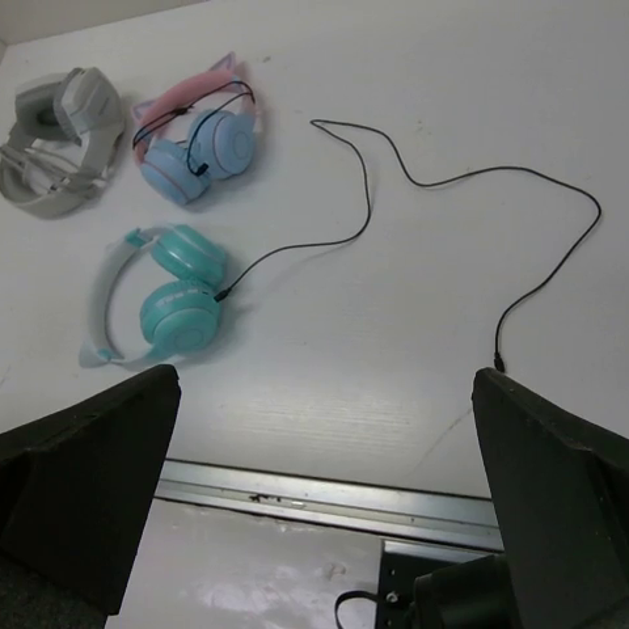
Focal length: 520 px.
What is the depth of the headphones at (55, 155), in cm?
72.6
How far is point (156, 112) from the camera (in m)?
0.724
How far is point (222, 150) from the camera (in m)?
0.609
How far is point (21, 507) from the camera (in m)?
0.077
